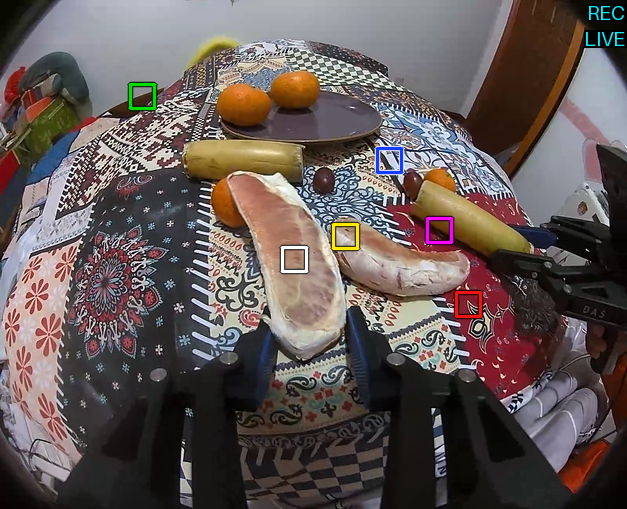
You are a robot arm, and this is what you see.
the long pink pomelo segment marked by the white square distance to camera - 12.2 centimetres
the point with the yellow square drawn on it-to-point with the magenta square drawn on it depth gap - 3.5 centimetres
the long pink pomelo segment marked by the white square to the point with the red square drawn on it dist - 11.6 centimetres
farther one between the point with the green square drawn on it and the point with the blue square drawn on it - The point with the green square drawn on it
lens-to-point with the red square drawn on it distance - 13.3 centimetres
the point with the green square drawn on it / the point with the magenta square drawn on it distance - 99.8 centimetres
